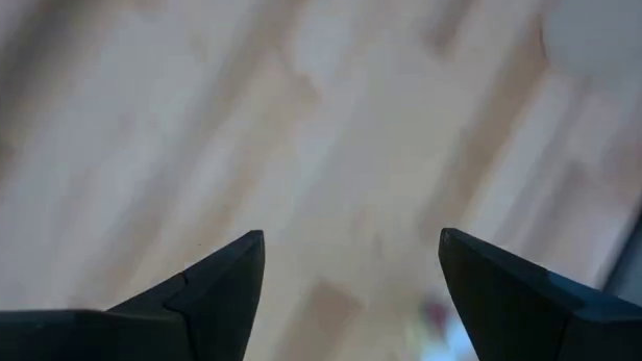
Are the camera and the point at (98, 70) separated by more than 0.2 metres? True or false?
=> true
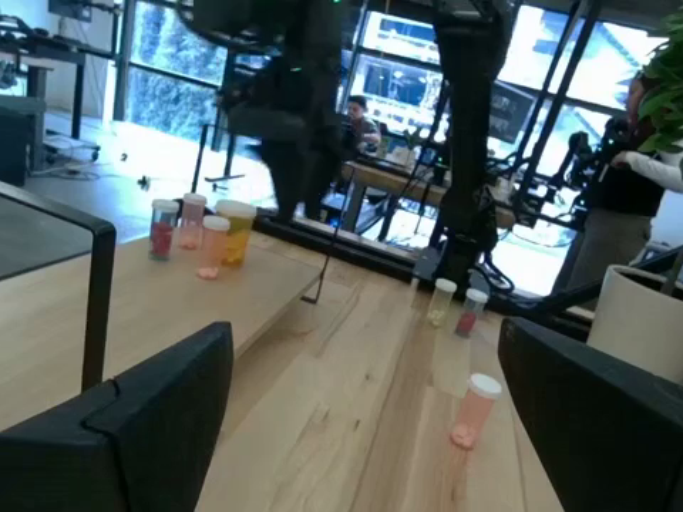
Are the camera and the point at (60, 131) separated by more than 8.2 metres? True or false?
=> false
